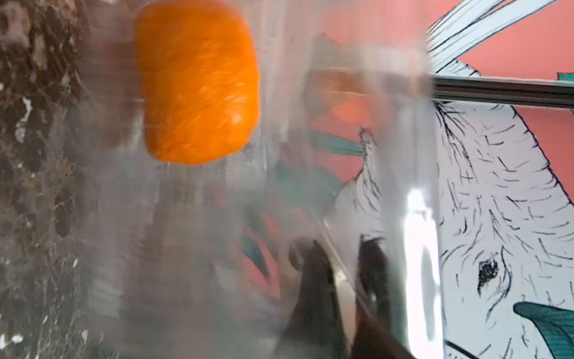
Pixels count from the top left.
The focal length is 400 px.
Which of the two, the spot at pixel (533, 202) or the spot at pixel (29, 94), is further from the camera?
The spot at pixel (533, 202).
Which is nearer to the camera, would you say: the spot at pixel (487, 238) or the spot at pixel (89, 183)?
The spot at pixel (89, 183).
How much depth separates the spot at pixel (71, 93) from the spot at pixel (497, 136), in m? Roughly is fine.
About 0.77 m.
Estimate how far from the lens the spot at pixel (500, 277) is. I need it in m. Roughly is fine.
About 0.82 m.
